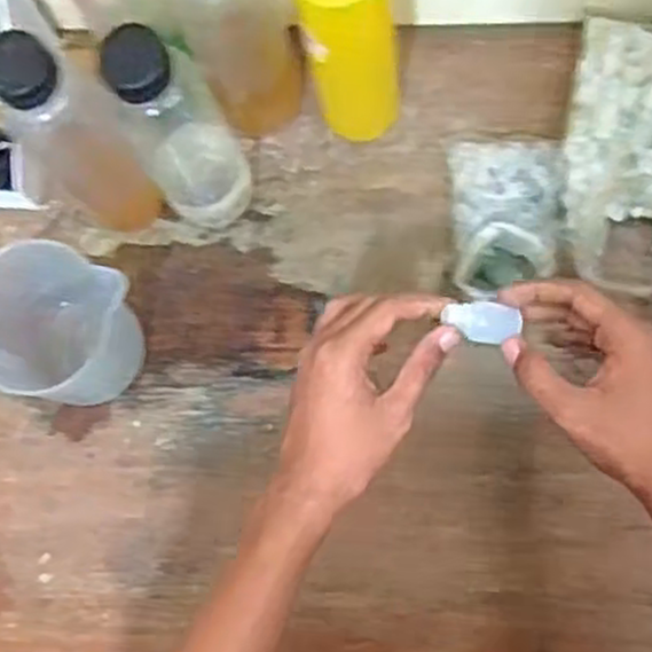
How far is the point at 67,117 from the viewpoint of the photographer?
0.638 meters

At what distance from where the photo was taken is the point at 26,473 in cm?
67.7

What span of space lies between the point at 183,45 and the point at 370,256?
187 millimetres

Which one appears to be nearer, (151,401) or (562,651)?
(562,651)

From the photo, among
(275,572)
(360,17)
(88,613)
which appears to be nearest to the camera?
(275,572)

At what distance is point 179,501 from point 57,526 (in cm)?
10.0

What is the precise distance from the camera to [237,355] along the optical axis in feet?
2.216

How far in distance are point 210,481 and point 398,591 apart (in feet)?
0.522

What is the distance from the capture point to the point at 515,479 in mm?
618

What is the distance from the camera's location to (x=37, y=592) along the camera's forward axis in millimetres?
640

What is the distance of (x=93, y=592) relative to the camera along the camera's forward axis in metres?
0.636

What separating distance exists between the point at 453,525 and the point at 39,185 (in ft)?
1.332

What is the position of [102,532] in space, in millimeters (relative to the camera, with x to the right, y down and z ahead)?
(-167, 155, 647)

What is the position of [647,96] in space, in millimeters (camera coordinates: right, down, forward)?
(227, -157, 638)

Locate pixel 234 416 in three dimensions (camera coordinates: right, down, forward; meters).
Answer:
(-0.068, 0.069, 0.651)

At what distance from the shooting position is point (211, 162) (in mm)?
663

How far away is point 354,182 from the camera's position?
0.700 m

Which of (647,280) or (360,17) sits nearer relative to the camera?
(360,17)

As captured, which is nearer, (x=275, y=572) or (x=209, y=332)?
(x=275, y=572)

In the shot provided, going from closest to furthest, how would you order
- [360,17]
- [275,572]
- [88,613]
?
1. [275,572]
2. [360,17]
3. [88,613]

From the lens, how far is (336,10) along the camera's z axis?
0.562m

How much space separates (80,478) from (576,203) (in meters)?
0.415

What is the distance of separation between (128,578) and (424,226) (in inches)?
13.41
